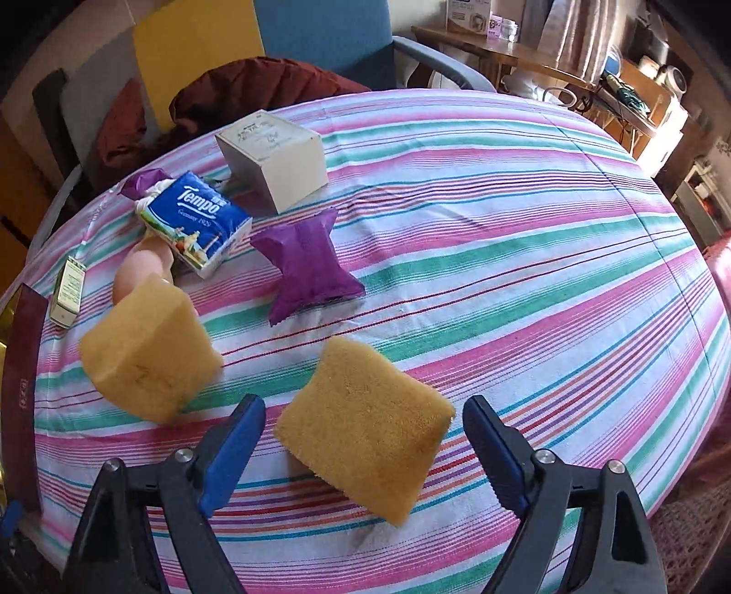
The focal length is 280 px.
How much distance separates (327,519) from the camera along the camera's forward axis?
0.113m

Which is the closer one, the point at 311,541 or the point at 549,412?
the point at 311,541

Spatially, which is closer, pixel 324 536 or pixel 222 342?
pixel 324 536

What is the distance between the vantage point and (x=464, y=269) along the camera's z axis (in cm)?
17.3

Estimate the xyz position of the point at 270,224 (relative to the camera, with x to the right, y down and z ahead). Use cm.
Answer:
(-7.1, -7.2, 19.7)

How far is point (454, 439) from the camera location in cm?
12.9

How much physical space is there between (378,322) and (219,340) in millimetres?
99

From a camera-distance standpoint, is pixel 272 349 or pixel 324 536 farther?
pixel 272 349

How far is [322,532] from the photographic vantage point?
0.362ft

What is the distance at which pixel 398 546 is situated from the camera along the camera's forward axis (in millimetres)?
105

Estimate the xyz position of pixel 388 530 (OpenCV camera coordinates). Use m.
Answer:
(0.012, 0.105, 0.110)

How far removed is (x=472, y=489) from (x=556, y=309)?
0.412 ft

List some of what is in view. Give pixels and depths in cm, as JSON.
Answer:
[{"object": "white box", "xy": [274, 156], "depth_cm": 16.1}, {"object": "striped tablecloth", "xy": [526, 256], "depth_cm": 17.5}, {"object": "Tempo tissue pack", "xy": [201, 224], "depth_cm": 16.0}, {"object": "purple packet", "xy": [306, 270], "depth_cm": 14.5}]

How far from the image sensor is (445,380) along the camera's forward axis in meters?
0.143

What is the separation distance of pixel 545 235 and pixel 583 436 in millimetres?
152

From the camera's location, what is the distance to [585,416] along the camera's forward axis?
0.407 ft

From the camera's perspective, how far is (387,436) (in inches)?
3.93

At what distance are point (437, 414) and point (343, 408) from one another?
36 mm
